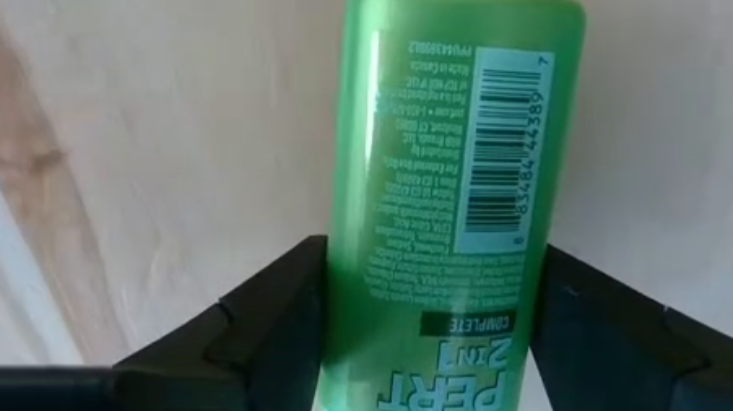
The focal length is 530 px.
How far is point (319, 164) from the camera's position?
4.51 inches

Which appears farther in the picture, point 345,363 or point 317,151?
point 317,151

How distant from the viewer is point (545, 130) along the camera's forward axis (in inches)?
3.05

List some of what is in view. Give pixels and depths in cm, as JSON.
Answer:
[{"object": "green bottle", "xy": [452, 208], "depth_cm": 7.7}]

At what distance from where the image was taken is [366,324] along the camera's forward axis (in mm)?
85

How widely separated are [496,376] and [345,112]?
1.94 inches

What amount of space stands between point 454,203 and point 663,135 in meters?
0.067

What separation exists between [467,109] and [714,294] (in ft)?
0.317

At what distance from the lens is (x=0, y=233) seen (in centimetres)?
11.8

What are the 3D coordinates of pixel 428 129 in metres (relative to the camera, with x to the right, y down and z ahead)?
(0.009, -0.011, 0.074)

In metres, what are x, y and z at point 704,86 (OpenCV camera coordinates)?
(0.074, -0.026, 0.111)

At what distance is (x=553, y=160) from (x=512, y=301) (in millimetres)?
23

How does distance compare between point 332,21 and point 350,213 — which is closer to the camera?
point 350,213

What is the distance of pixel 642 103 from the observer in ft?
0.368

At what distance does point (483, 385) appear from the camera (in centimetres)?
8.7

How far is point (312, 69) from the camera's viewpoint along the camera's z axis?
108 millimetres

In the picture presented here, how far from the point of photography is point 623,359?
0.223ft
